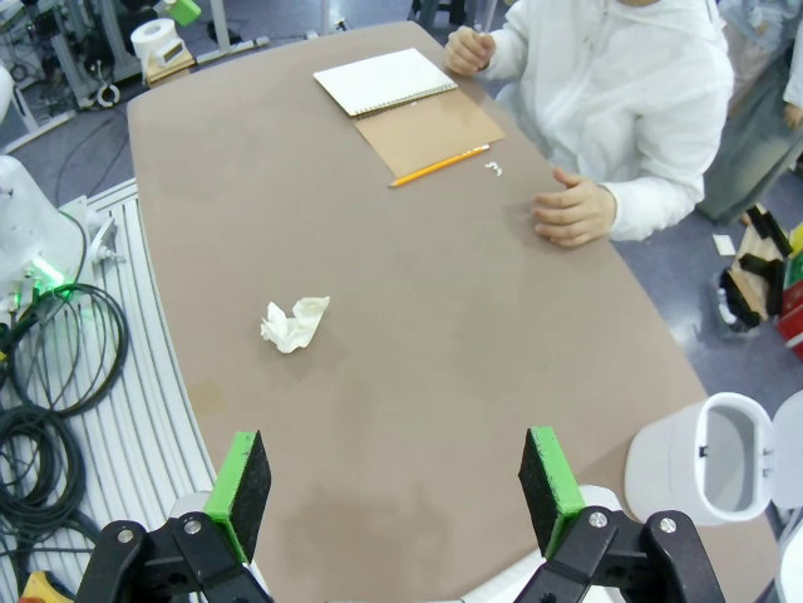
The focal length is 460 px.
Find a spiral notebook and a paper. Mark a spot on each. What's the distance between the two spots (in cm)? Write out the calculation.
Spiral notebook: pixel (372, 84), depth ≈ 70.5 cm
Paper: pixel (291, 333), depth ≈ 49.7 cm
Gap across the image ≈ 41.4 cm
Depth gap = 70.5 - 49.7 = 20.8 cm
Straight-line distance = √(gap across the image² + depth gap²) = √(41.4² + 20.8²) = 46.3 cm
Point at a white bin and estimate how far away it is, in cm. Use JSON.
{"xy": [673, 457], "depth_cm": 38.6}
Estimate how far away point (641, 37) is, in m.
0.51
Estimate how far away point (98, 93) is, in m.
1.70
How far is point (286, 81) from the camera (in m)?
0.70
